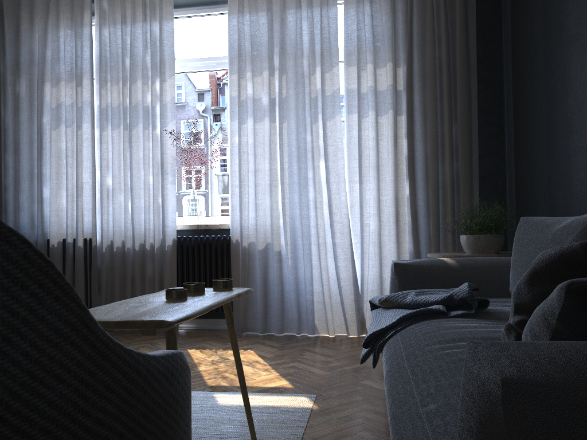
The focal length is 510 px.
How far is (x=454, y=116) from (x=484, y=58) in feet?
1.79

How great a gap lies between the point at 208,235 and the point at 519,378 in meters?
3.71

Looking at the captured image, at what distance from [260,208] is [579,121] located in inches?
84.7

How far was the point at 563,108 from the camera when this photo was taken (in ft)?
8.67

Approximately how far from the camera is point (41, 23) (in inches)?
163

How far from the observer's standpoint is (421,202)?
3651 mm

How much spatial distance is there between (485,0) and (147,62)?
2609 millimetres

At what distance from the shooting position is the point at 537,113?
3051 mm

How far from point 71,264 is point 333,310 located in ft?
7.01

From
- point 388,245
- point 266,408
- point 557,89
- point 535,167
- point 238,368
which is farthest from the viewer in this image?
point 388,245

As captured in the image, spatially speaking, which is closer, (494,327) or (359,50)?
(494,327)

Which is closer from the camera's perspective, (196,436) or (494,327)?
(494,327)

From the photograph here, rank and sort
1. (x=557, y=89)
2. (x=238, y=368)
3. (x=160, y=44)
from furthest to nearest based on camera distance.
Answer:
(x=160, y=44) → (x=557, y=89) → (x=238, y=368)

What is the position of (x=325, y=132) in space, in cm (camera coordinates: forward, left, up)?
(372, -23, 70)

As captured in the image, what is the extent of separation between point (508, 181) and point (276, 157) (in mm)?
1717

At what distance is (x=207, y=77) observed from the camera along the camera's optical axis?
433 centimetres

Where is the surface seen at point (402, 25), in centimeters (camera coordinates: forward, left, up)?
(371, -80, 148)

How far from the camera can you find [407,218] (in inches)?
143

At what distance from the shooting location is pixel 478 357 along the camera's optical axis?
1.92ft

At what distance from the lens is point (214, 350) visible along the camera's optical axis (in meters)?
3.27

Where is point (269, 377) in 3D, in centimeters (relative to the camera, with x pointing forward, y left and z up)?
(262, 12, -77)

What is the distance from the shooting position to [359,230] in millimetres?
3733

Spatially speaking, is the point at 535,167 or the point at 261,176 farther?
the point at 261,176
